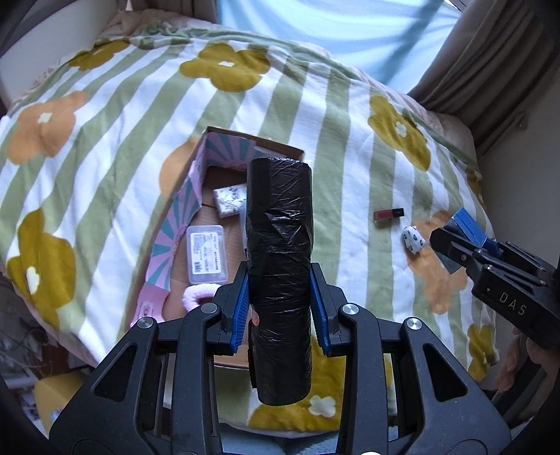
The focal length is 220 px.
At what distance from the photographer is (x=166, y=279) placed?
0.860 feet

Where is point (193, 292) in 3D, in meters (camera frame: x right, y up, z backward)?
(-0.109, -0.099, -0.244)

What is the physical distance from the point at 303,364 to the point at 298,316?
0.035m

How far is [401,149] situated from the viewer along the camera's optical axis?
53.2cm

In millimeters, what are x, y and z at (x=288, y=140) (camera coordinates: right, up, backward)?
(19, 167, -468)

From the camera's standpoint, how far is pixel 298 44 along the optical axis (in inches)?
23.28

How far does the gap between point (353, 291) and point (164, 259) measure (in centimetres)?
32.4

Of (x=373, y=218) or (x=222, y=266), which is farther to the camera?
(x=373, y=218)

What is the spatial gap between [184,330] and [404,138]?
70.2cm

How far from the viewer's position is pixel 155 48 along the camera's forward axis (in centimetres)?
50.3

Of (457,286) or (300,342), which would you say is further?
(457,286)

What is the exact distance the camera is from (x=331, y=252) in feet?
1.277

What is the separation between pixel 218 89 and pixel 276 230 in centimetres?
49.2

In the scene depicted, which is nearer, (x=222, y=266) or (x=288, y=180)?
(x=288, y=180)

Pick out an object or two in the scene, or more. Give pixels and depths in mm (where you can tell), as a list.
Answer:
- patterned white packet (229, 201): 346 mm
- open cardboard box (210, 140): 334 mm
- clear plastic case (207, 259)

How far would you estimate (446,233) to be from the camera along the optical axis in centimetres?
13.0

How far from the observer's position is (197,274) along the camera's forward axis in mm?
275

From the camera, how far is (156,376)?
0.049 meters
